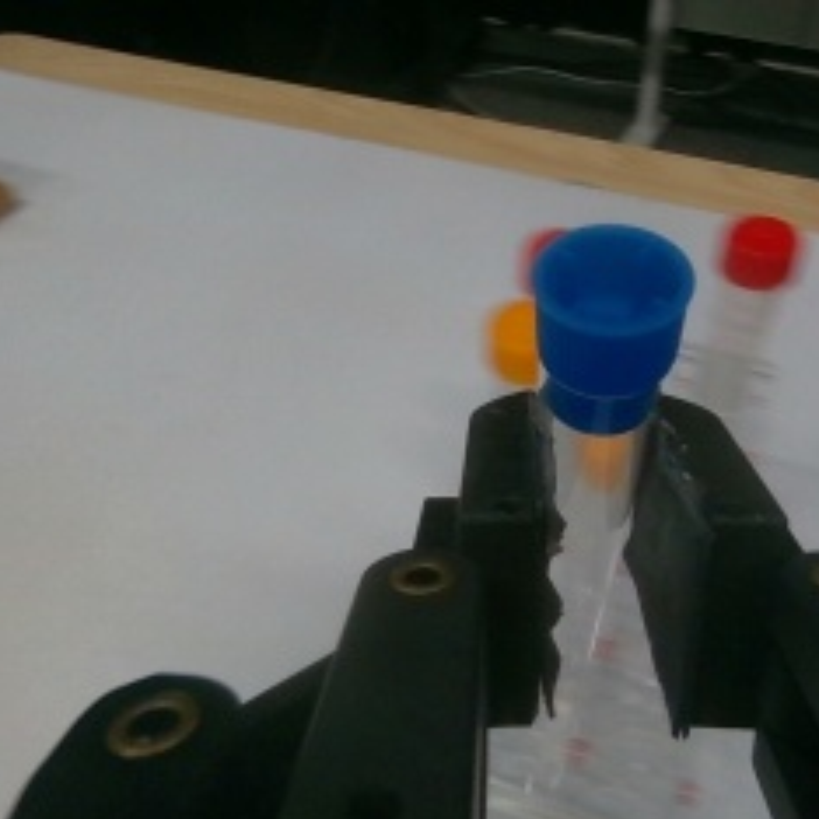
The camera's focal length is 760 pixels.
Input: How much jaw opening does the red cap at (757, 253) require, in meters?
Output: 0.017 m wide.
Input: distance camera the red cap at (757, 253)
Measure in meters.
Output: Its depth is about 0.192 m.
